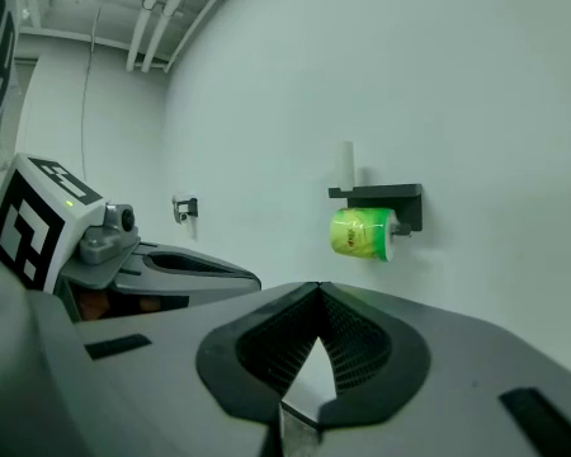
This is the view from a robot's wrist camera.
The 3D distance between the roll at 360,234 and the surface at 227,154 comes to 680 mm.
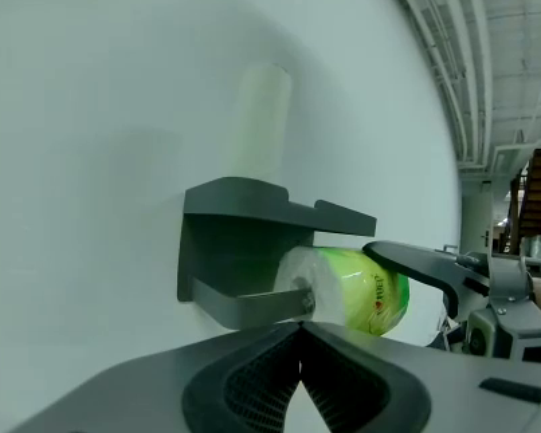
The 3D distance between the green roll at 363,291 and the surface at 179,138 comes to 183 mm.
